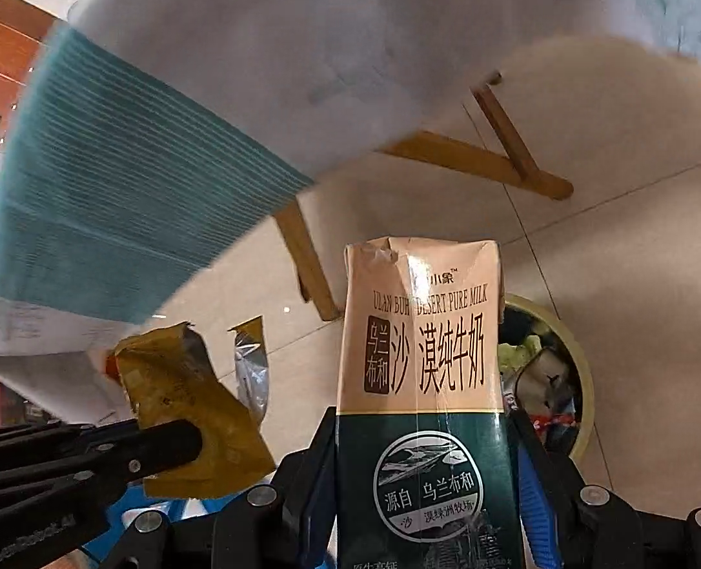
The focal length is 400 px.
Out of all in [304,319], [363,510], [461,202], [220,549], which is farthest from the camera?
[304,319]

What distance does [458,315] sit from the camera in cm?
10.6

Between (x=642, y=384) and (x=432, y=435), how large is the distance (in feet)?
1.833

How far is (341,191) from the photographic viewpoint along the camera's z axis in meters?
0.899

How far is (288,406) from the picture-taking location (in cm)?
85.3

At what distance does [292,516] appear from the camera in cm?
6.6

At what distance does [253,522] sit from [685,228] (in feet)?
2.266

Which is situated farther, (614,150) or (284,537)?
(614,150)

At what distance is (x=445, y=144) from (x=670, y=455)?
0.550 meters

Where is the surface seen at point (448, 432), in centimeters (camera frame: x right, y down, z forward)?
(2.3, 3.6, 9.0)

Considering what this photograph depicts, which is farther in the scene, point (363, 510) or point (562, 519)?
point (363, 510)

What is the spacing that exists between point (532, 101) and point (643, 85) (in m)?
0.235

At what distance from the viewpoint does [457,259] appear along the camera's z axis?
0.113 metres

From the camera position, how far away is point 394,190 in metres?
0.811

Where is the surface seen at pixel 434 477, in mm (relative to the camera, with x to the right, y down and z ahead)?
(19, 46, 85)

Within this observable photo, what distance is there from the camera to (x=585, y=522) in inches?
2.07

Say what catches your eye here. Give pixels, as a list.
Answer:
- wrapper (190,404)
- bin (577,391)

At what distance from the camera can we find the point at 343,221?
2.857 feet
